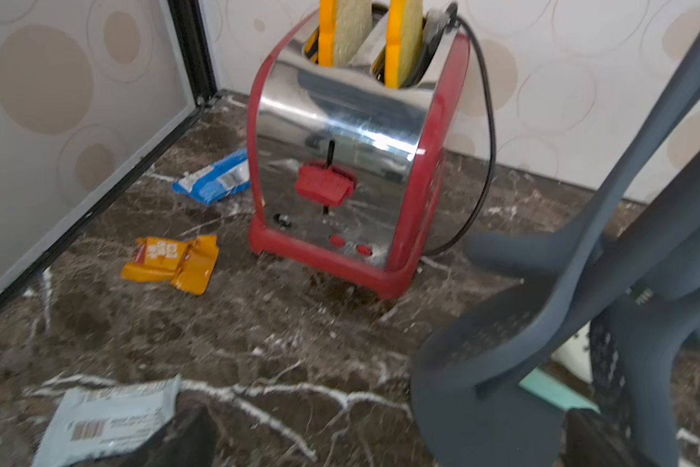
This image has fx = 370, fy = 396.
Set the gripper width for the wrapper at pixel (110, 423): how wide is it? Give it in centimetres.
4.9cm, roughly.
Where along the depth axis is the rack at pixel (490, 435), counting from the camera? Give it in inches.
The camera is 12.3in from the rack at pixel (490, 435).
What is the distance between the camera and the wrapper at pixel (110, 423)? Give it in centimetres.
It's about 27.3cm away.
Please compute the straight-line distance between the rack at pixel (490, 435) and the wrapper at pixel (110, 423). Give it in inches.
About 11.8in, straight-line.
